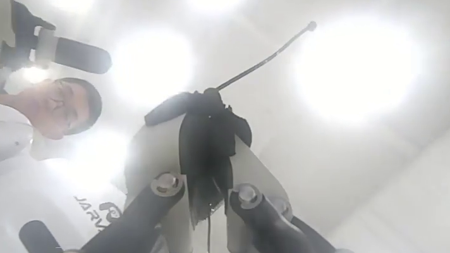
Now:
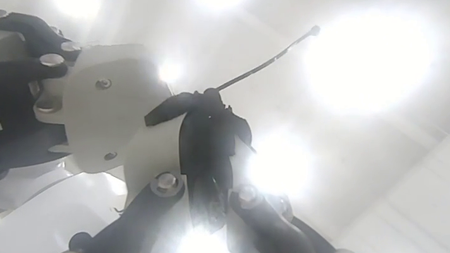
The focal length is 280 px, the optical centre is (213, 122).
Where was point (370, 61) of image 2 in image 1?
[358, 70]
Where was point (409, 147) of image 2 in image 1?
[392, 156]
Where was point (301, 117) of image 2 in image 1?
[289, 122]
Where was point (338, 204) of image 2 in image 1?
[322, 209]
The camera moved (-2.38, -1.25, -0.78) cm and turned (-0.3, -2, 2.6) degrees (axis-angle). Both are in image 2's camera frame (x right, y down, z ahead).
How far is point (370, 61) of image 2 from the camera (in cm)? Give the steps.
Same point in image 1: (358, 70)
Lens distortion: small
With the camera's turn undone = (358, 70) rotated by (0.3, 2, -2.6) degrees = (368, 61)
Shift in x = 368 - 370 = -2 px, too small to triangulate
Depth by eye ≈ 479.3 cm
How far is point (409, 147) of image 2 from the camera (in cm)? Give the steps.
Same point in image 1: (392, 156)
Lens distortion: small
With the camera's turn undone = (392, 156) rotated by (0.3, 2, -2.6) degrees = (407, 147)
Shift in x = 407 - 409 = -2 px, too small to triangulate
Depth by eye ≈ 496.1 cm
